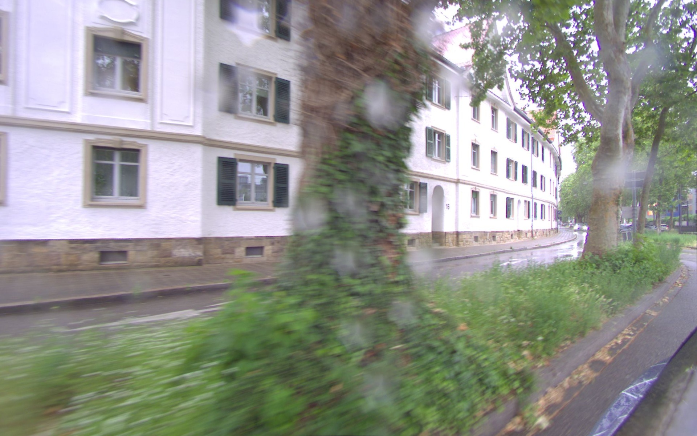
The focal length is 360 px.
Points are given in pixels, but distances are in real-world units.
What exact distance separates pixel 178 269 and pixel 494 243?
66.9 ft

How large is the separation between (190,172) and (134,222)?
2.07m

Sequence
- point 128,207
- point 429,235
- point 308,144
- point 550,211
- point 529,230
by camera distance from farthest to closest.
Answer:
point 550,211, point 529,230, point 429,235, point 128,207, point 308,144

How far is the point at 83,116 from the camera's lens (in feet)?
32.3

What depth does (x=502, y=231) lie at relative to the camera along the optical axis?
85.2 ft

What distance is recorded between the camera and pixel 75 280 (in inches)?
332

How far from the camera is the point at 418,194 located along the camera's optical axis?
60.8ft

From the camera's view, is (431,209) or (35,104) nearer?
(35,104)

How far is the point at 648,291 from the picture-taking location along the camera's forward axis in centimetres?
692

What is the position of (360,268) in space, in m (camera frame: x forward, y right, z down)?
(11.53, 0.53, 1.69)

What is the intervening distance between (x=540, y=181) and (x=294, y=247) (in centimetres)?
3834

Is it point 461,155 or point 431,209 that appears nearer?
point 431,209

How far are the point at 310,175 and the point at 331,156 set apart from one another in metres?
0.23

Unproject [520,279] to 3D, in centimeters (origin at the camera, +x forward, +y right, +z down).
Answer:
(803, 394, 141)

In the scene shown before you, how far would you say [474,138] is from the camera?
22.7m

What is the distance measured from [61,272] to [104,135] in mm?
3709

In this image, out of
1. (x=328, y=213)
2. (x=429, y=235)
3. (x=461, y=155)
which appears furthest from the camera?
(x=461, y=155)

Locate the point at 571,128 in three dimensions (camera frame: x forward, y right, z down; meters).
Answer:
(17.88, 11.28, -4.07)

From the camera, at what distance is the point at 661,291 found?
7.08 metres

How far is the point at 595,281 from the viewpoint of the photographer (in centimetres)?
634

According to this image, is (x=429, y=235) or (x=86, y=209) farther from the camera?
(x=429, y=235)

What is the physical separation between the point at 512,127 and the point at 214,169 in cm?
2569

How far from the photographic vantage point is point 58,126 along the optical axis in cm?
959
